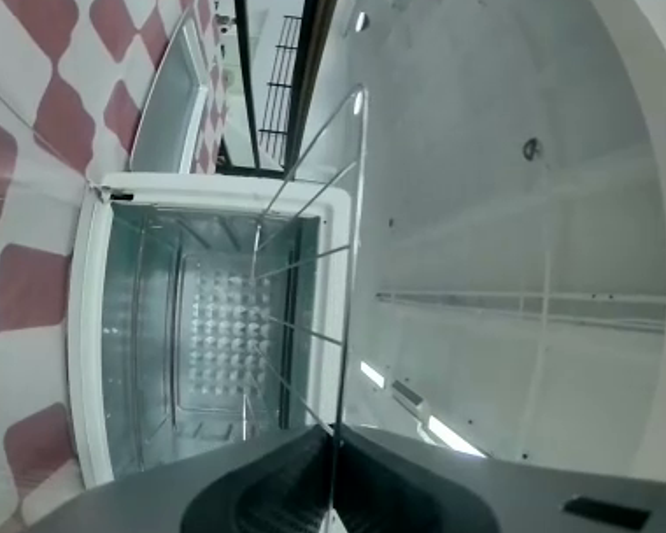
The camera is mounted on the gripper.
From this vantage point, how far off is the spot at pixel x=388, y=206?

roughly 627.3 cm

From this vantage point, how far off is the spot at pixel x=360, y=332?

roughly 620.5 cm

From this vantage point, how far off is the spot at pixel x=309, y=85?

roughly 87.3 cm

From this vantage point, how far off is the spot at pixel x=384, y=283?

roughly 627.0 cm

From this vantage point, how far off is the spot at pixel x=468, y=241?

roughly 361.4 cm

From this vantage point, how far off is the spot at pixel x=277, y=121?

roughly 646.0 cm

